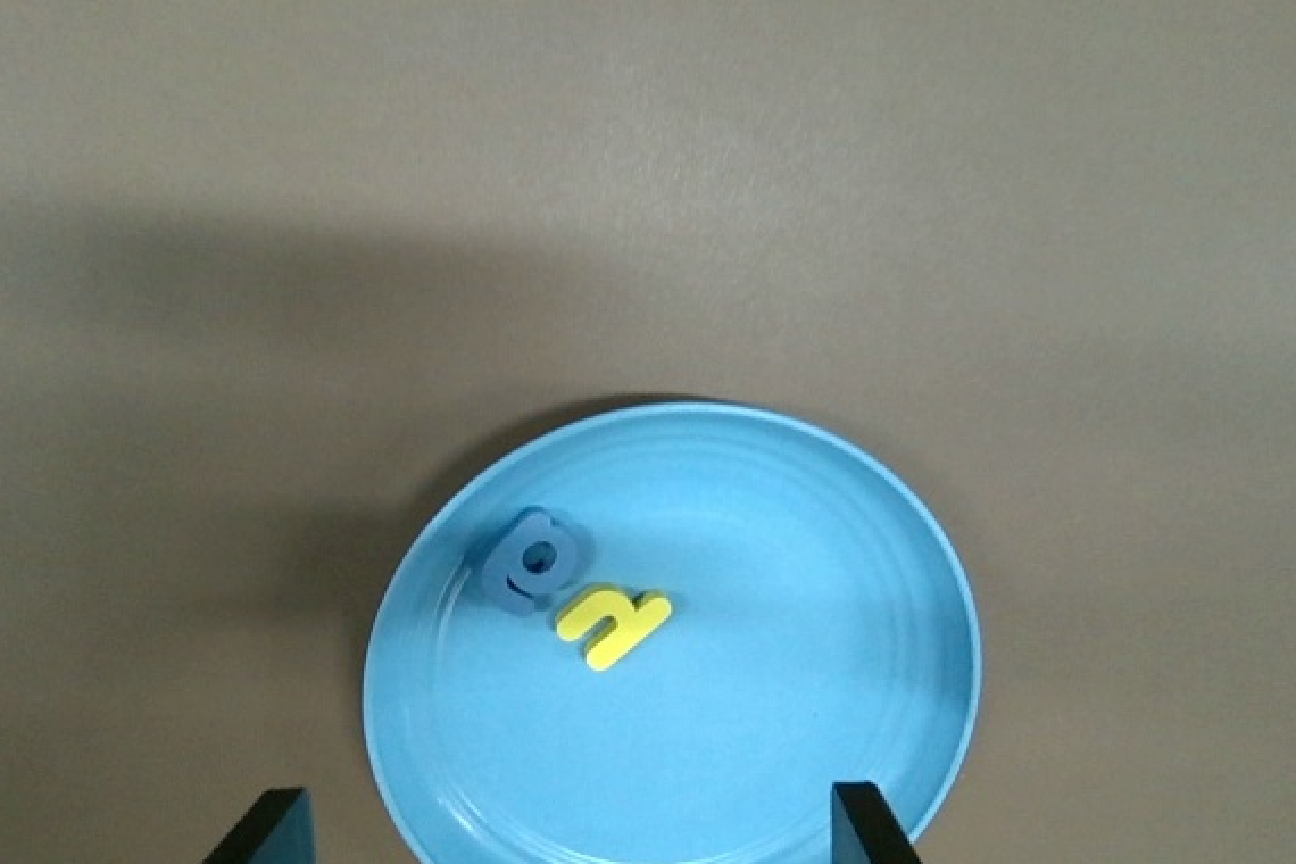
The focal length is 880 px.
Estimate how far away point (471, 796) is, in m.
0.294
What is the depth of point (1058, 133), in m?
0.268
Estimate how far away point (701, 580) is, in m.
0.290
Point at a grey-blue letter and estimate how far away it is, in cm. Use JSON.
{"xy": [533, 558], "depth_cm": 27.8}
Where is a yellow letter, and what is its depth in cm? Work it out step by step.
Pixel: (612, 626)
Edge pixels: (589, 589), (637, 644)
Apparent size = √((637 - 589)² + (644 - 589)²) = 73 px
Actual size ≈ 2.4 cm
Depth = focal length × actual size / apparent size = 880 × 2.4 / 73 = 28.9 cm
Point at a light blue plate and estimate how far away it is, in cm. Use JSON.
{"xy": [808, 653], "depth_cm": 30.0}
